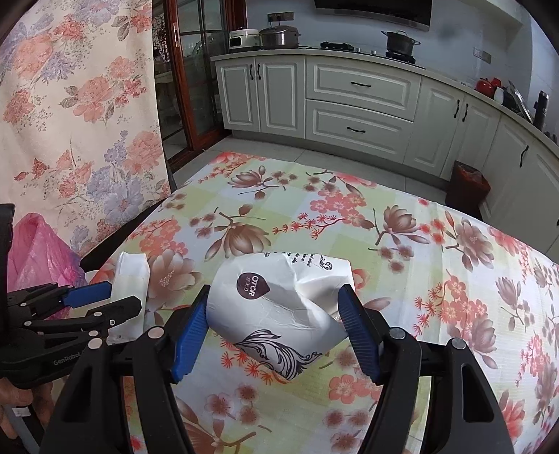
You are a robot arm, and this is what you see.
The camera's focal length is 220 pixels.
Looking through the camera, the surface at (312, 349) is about 9cm away.
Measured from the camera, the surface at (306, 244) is 24cm away.
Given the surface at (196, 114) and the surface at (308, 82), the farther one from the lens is the surface at (196, 114).
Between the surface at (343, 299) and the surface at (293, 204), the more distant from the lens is the surface at (293, 204).
